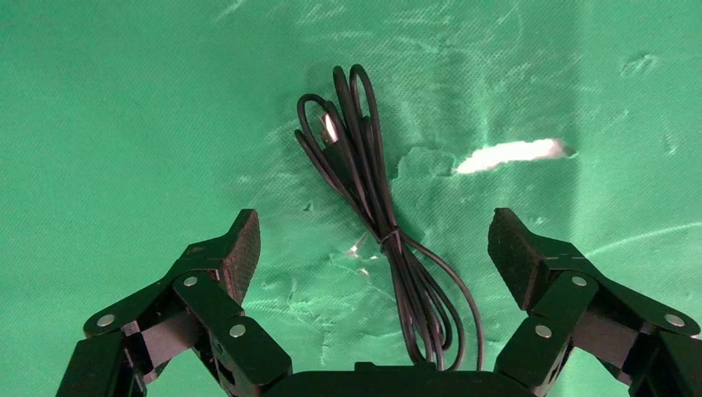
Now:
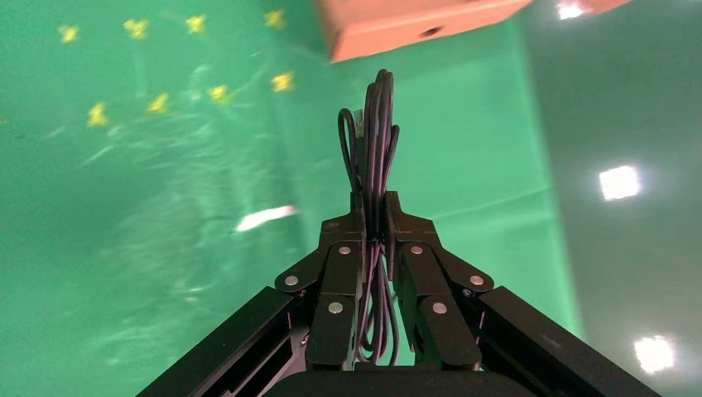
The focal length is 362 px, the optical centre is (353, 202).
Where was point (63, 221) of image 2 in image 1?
[185, 121]
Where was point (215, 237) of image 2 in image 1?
[420, 179]
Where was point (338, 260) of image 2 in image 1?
on the gripper
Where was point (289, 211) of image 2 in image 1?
[554, 151]
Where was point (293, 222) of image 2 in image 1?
[556, 171]
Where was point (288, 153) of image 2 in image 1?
[579, 33]
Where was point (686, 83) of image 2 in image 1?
out of view
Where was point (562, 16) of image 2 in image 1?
out of view
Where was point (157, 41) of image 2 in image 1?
out of view
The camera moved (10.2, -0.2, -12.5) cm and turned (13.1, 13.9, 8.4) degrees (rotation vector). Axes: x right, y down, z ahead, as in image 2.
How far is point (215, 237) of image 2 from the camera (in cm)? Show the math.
Match in image 1: (420, 179)
Lens distortion: small
Corrected for the turn = (420, 179) rotated by (-13.1, -13.9, -8.4) degrees = (334, 259)
Shift in x = 334 - 215 = 119 px
Pixels from centre = 334 - 353 = -19 px
Depth = (focal length · move right - pixels from centre · move ahead) / shift = (362 · 10.2 - (-19) · (-12.5)) / 119 = (3692.4 - 237.5) / 119 = 3454.9 / 119 = 29.0 cm
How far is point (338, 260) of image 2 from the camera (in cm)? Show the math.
Match in image 1: it moves with the camera, so can't triangulate
Estimated depth ≈ 10.9 cm
